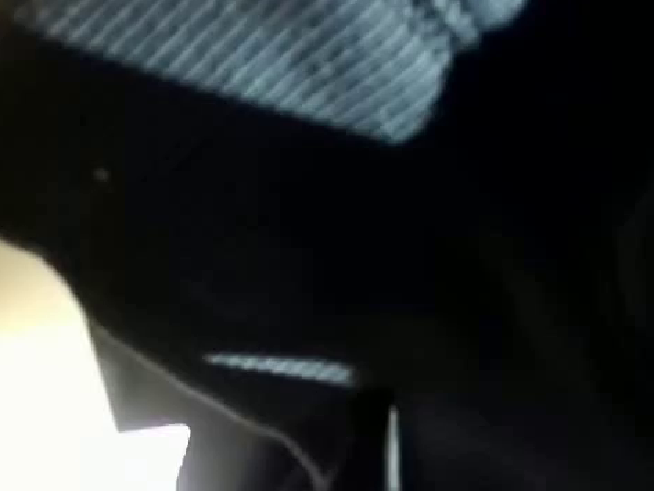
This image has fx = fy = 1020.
(1) Roughly how far is pixel (78, 124) from pixel (165, 197) in the actual scene?
Solution: 0.012 m
(2) Distance of pixel (11, 13) from the lens?
Solution: 0.120 m
(3) Looking at this photo, what's the depth of pixel (165, 197)?
Solution: 0.122 m
